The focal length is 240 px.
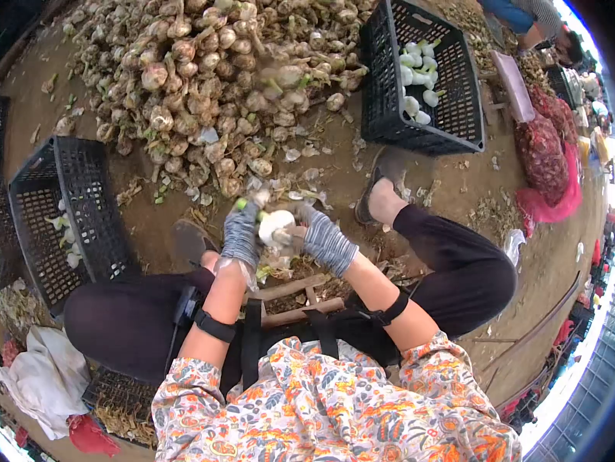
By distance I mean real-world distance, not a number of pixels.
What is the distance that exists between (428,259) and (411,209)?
0.14 meters

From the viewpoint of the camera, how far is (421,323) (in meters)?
0.33

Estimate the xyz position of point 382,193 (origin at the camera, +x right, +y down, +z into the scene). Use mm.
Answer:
(198, -98, 593)

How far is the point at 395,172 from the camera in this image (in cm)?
68.3

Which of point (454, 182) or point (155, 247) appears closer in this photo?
point (155, 247)

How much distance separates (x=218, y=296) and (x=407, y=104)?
684mm

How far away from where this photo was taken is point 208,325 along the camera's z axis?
0.30 m

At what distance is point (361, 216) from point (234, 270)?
1.439 ft

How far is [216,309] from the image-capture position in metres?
0.31

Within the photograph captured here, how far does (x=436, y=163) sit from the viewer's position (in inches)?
28.08

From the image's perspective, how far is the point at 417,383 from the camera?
257 mm

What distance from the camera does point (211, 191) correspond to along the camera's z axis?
0.59m

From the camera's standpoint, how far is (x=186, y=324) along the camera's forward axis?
304mm

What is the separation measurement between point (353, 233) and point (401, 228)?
0.575 ft

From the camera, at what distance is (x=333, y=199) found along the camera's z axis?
662 millimetres

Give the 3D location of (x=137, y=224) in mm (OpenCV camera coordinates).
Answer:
(-495, -21, 562)

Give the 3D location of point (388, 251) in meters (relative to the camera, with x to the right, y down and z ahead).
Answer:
(0.265, 0.065, 0.733)

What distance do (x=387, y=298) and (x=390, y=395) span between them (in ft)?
0.48

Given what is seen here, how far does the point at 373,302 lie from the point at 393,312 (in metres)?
0.04

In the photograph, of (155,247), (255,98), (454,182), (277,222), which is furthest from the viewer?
(454,182)

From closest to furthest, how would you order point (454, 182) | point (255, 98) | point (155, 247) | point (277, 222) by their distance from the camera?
point (277, 222) → point (255, 98) → point (155, 247) → point (454, 182)

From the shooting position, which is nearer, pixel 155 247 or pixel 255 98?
pixel 255 98
